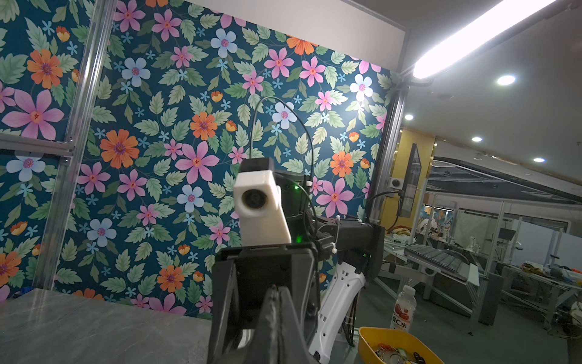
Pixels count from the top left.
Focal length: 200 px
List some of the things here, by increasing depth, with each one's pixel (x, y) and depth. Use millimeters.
- fluorescent tube light: [507, 13], 433 mm
- yellow bowl: [370, 337], 698 mm
- clear plastic bottle: [405, 305], 792 mm

